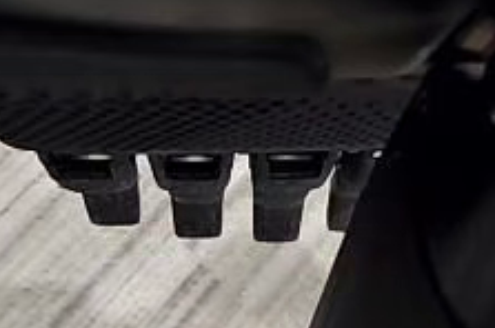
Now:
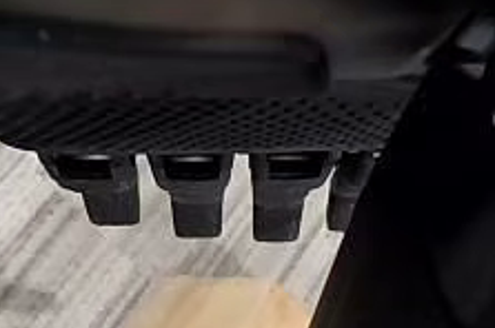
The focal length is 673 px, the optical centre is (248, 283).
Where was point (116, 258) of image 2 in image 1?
[249, 327]
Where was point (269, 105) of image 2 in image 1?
on the gripper
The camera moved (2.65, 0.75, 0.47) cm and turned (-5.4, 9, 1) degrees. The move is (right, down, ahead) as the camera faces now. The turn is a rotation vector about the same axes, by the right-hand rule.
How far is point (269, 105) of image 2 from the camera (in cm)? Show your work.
In image 1: it moves with the camera, so can't triangulate
Depth ≈ 8.5 cm
